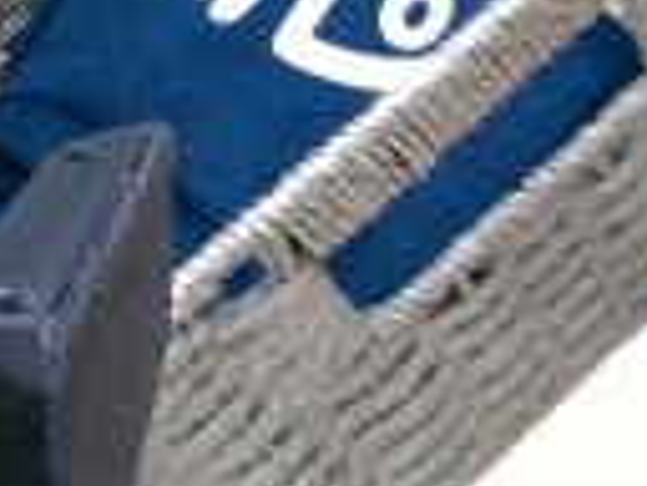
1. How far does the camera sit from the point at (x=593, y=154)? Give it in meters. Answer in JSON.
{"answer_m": 0.235}
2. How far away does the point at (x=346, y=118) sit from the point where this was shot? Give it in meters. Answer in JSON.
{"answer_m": 0.295}
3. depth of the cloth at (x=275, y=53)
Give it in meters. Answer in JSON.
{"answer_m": 0.311}
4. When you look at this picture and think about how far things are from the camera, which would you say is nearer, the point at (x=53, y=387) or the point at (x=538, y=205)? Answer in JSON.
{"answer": "point at (x=53, y=387)"}
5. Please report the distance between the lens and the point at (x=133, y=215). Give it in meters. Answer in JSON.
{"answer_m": 0.090}
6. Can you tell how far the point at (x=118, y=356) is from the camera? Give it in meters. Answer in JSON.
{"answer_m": 0.086}
